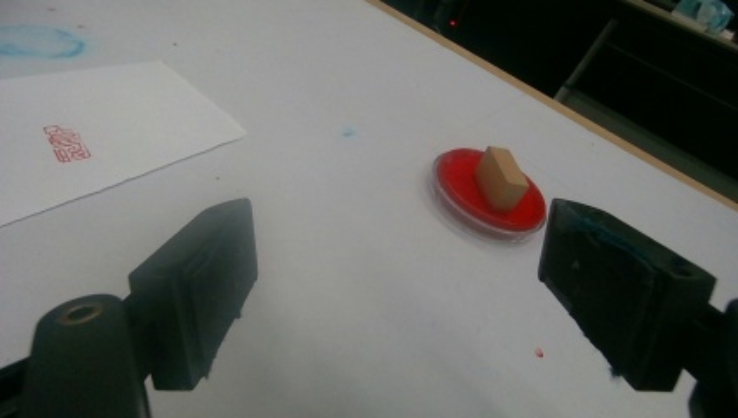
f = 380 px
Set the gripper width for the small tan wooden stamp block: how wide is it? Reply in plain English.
The width of the small tan wooden stamp block is 2.5 cm.
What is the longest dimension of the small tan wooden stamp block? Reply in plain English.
The real-world length of the small tan wooden stamp block comes to approximately 3.8 cm.
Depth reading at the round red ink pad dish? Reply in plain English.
The camera is separated from the round red ink pad dish by 22.8 cm.
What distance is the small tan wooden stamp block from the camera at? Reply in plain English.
By my estimate, the small tan wooden stamp block is 21.6 cm from the camera.
